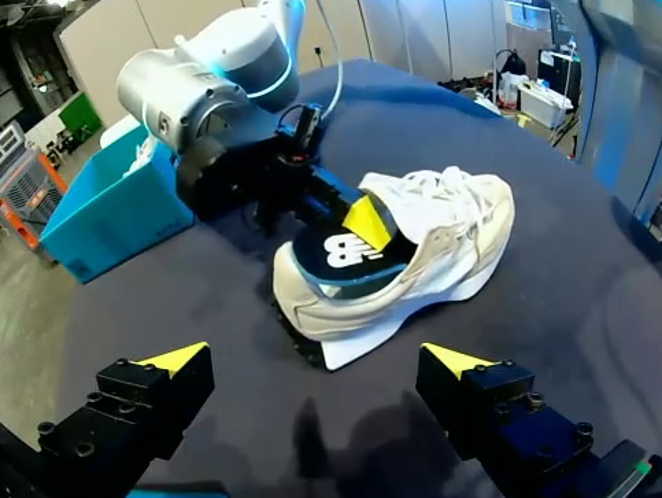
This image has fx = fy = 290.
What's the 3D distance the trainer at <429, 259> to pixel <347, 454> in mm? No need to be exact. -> About 178 millimeters.
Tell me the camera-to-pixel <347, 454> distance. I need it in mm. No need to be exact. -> Maybe 203 millimeters.
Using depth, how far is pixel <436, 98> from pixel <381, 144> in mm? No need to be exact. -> Roughly 250 millimeters in a straight line.
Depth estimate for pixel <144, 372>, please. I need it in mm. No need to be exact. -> Somewhere near 63 millimeters.
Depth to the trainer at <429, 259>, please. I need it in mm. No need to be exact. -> About 214 millimeters.
